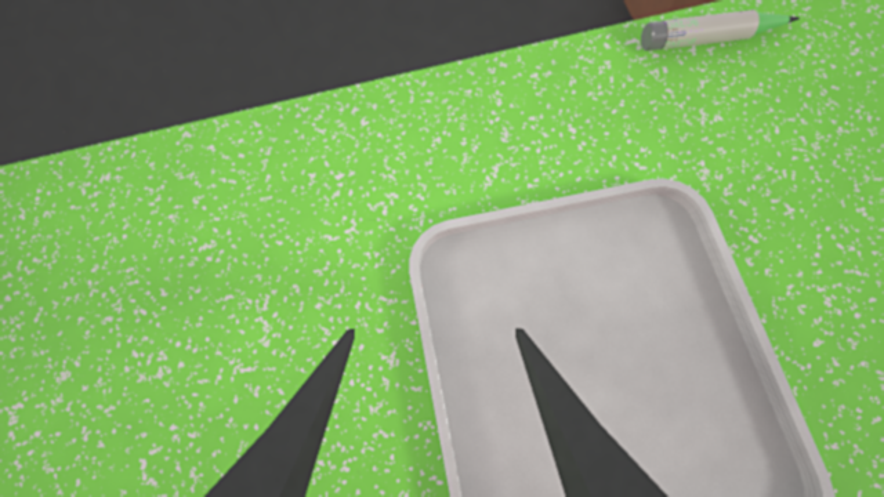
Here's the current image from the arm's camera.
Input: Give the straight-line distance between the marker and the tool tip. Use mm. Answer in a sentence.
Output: From the end effector fingertips to the marker it is 259 mm.
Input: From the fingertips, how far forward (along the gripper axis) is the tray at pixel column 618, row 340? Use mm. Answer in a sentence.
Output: Ignoring sideways offset, the tray is ahead of the fingertips along the gripper's pointing direction by 36 mm.
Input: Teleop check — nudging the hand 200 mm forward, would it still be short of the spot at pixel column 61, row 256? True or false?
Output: false
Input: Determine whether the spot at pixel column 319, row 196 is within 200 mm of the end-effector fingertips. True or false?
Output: true
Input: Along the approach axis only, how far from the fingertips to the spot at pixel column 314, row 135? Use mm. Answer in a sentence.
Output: The approach-axis offset between the TCP and the spot at pixel column 314, row 135 is 124 mm.
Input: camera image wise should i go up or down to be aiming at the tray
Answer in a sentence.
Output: In this camera frame, the fingers aim at the tray once they move down.
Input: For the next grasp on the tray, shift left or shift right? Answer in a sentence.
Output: Relative to the gripper, the tray is on the right.
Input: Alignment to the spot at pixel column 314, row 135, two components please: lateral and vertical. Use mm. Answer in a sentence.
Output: To aim the arm at the spot at pixel column 314, row 135, jog it 77 mm left and 73 mm up.
